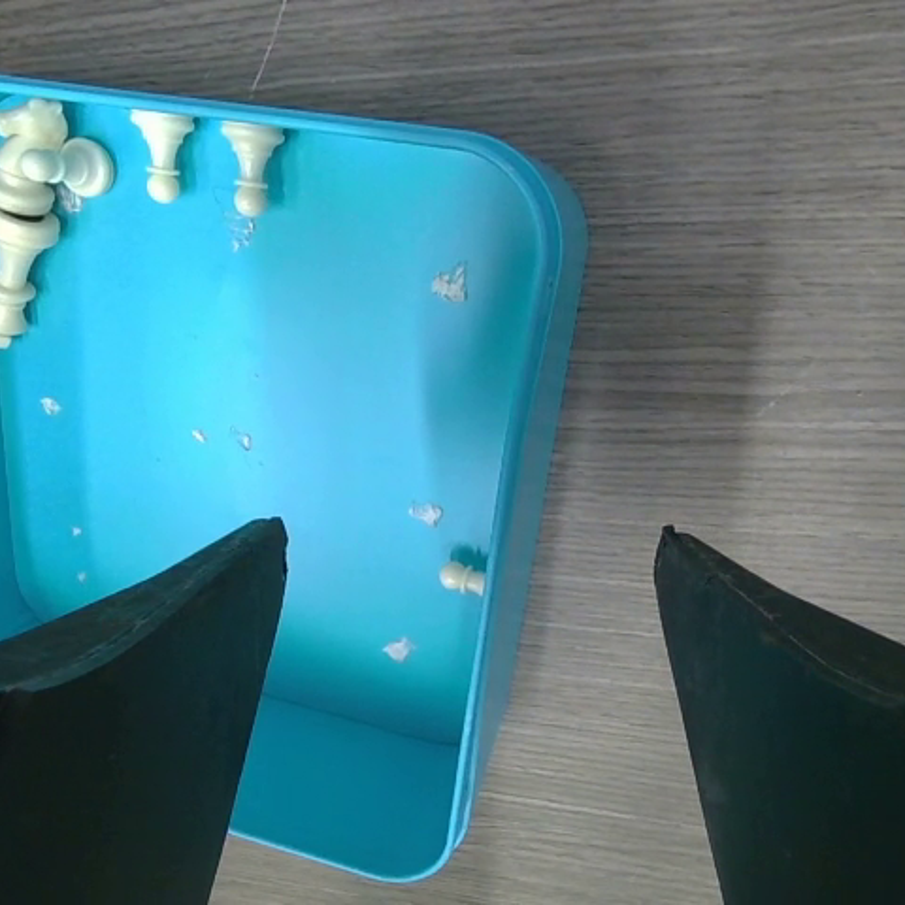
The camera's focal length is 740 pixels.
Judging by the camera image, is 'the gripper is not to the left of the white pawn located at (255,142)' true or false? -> true
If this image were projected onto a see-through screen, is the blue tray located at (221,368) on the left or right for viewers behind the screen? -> right
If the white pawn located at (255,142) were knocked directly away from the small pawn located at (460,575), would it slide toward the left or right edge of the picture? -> left
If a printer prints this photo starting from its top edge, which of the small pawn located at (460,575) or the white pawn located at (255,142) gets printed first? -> the white pawn
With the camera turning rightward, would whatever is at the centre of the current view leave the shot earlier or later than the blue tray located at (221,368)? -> later
